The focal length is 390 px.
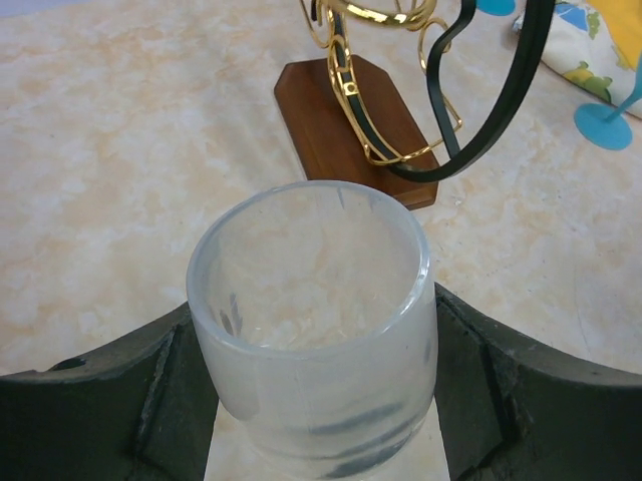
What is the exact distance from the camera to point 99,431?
6.3 cm

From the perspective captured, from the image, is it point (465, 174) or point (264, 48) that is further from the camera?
point (264, 48)

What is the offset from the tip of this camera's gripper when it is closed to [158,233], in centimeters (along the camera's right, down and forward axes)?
(-14.8, -2.6, 19.5)

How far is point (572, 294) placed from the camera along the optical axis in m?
0.372

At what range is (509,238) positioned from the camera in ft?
1.282

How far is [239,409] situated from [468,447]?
2.41 inches

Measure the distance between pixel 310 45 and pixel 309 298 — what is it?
0.422m

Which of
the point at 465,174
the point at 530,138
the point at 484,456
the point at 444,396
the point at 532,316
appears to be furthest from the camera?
the point at 530,138

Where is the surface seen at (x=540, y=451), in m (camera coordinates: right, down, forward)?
(0.037, 0.036, 0.066)

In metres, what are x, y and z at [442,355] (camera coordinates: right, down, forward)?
(0.036, 0.035, 0.120)

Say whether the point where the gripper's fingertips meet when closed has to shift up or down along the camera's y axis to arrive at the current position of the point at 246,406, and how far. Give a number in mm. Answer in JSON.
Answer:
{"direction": "down", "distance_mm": 25}

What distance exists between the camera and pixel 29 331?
0.295m

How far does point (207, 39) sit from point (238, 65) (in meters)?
0.056

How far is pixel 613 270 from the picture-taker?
39.1 cm

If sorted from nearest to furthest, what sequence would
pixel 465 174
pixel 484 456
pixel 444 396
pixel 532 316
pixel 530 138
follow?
pixel 484 456, pixel 444 396, pixel 532 316, pixel 465 174, pixel 530 138

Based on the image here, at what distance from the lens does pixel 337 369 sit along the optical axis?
9.2 cm

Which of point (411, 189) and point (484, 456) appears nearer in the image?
point (484, 456)

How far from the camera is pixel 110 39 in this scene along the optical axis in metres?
0.441

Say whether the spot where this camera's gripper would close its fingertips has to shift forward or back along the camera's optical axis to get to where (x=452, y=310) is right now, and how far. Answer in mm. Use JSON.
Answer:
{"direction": "back", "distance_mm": 36}

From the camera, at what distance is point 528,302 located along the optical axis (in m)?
0.362

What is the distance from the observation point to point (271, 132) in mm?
411

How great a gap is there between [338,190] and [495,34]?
54.5cm

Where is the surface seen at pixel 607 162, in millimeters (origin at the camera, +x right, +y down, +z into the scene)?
(332, -93, 458)

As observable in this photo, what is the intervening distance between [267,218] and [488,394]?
3.29 inches

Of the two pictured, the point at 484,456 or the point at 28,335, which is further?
the point at 28,335

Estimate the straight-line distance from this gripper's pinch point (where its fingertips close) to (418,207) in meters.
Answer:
0.264

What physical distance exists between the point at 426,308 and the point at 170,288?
268 millimetres
